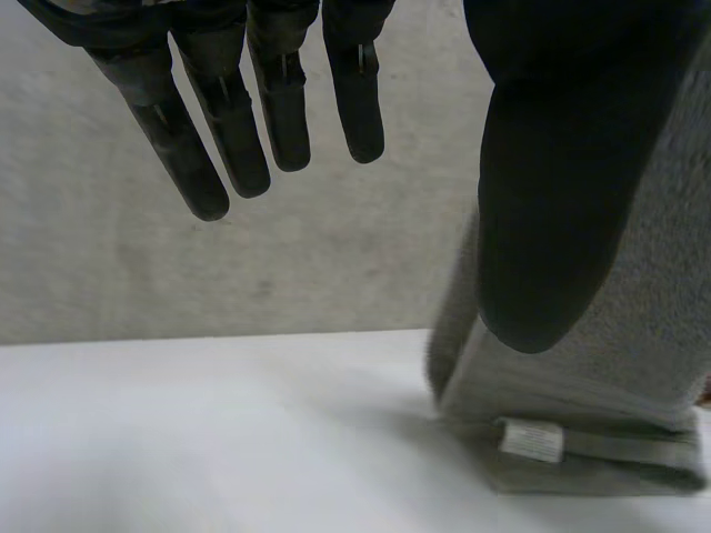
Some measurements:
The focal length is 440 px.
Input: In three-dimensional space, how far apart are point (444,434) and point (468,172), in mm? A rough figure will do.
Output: 584
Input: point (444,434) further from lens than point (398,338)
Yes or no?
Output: no
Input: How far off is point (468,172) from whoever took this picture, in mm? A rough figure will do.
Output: 878
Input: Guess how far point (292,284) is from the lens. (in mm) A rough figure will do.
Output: 688
